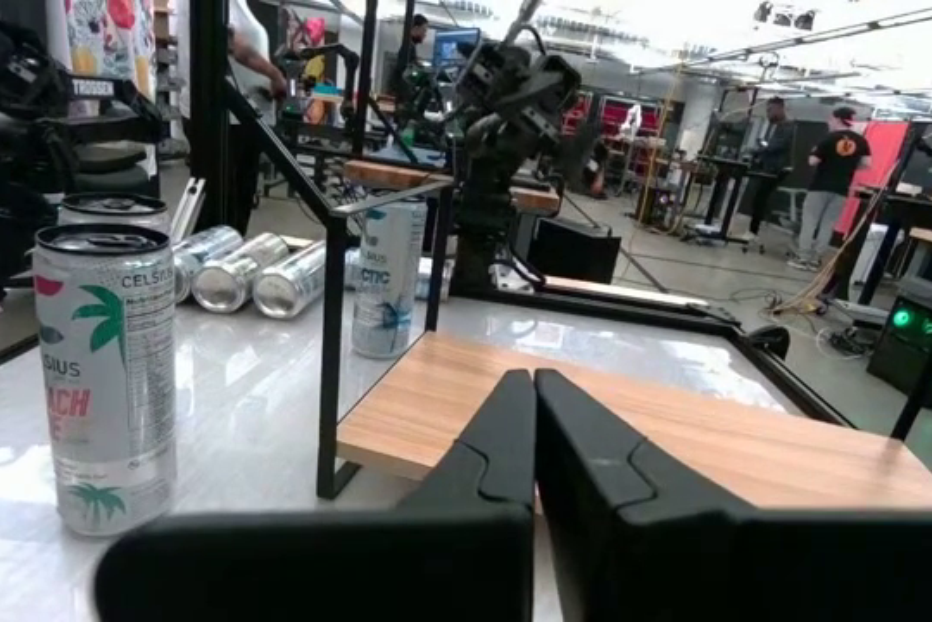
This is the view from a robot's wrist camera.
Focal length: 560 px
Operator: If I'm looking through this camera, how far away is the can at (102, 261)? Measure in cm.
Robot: 24.7cm.
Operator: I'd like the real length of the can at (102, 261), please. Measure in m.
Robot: 0.162m.
